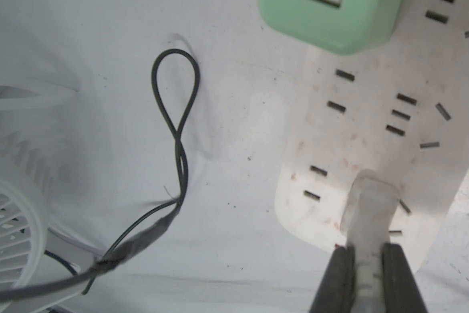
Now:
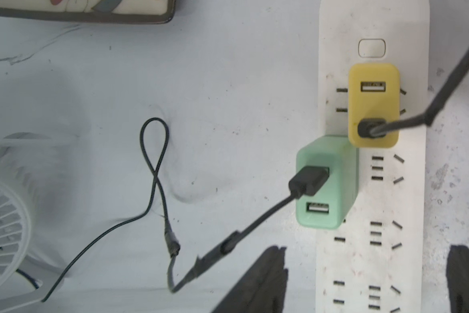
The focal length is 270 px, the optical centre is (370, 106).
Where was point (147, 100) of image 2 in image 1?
[160, 31]
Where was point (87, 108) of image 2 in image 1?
[79, 46]
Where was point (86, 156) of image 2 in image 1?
[94, 117]
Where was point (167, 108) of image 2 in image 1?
[194, 44]
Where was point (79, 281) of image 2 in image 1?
[123, 267]
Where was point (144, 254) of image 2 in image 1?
[194, 245]
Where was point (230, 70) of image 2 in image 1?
out of view
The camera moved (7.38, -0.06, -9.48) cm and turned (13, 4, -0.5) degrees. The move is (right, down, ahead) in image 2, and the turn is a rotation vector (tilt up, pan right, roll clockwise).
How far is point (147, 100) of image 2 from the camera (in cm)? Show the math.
Same point in image 1: (160, 31)
Lens distortion: small, but non-square pixels can throw off triangulation
Depth by eye ≈ 24.0 cm
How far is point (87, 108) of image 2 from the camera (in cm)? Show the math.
Same point in image 1: (79, 46)
Lens distortion: small
With the camera's turn undone = (79, 46) rotated by (-13, -4, 0.5) degrees = (44, 103)
Shift in x = 44 - 87 = -43 px
Pixels from centre = 44 - 370 = -326 px
Depth = (focal length · move right - pixels from centre · move ahead) / shift = (270 · 7.38 - (-326) · (-9.48)) / (-43) = (1992.6 - 3090.48) / (-43) = -1097.88 / (-43) = 25.5 cm
